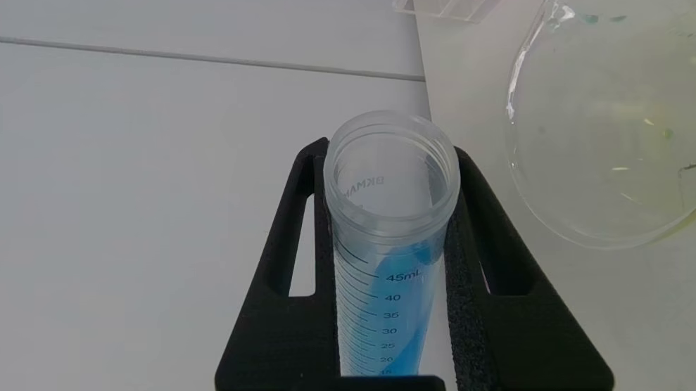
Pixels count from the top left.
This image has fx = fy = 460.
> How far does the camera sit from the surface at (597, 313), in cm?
27.3 centimetres
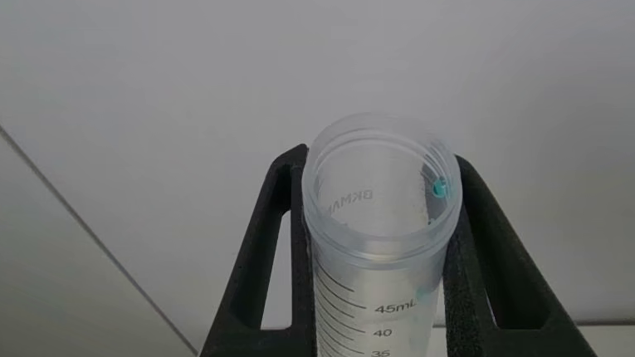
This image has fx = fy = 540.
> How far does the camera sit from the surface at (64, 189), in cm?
41.1 centimetres
